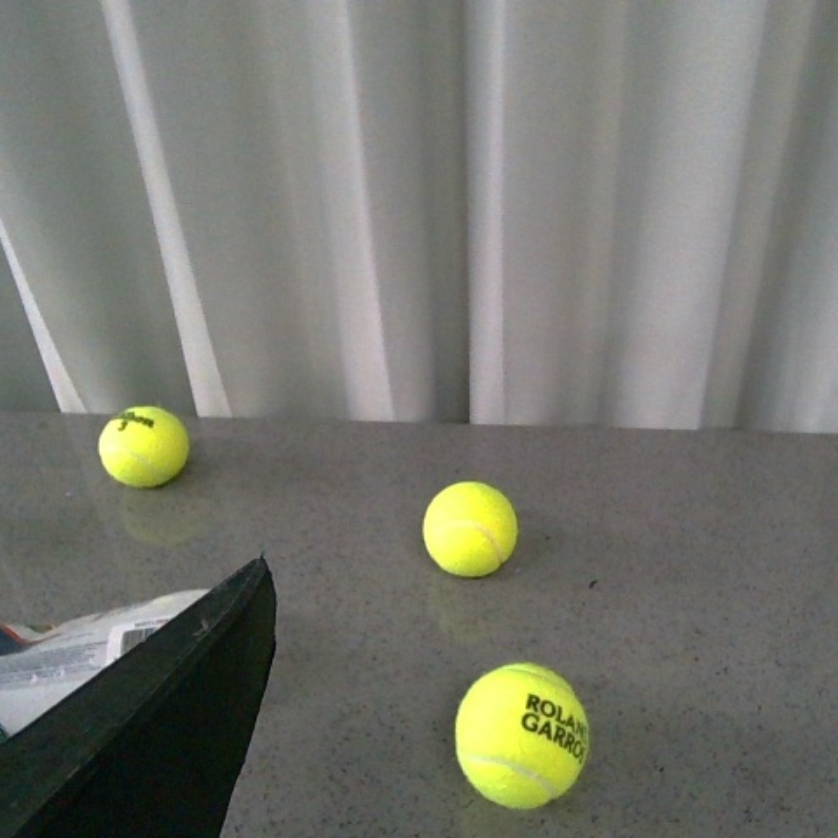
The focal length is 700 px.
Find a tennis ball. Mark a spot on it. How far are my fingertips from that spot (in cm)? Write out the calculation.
Where the fingertips would meet: at (551, 583), depth ≈ 10.0 cm
Tennis ball: at (521, 716), depth ≈ 33.0 cm
Ahead = object depth - fingertip depth = 33.0 - 10.0 = 23.0 cm
Right of the fingertips ≈ 0.4 cm
Down from the fingertips ≈ 11.5 cm
Total distance = sqrt(ahead^2 + right^2 + down^2) = sqrt(23.0^2 + 0.4^2 + 11.5^2) = 25.7 cm
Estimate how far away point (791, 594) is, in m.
0.497
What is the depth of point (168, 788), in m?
0.074
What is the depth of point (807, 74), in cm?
56.7
